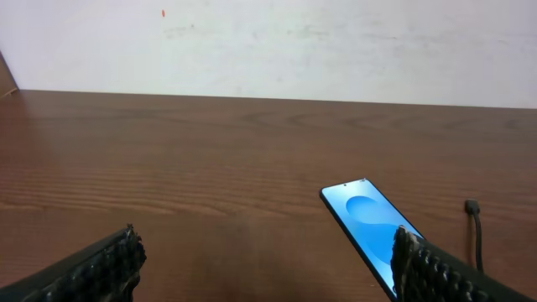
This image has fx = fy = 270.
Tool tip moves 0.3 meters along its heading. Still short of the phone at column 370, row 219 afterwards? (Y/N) N
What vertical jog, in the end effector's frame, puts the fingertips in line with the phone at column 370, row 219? 0.137 meters down
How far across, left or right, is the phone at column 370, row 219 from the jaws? 0.115 meters right
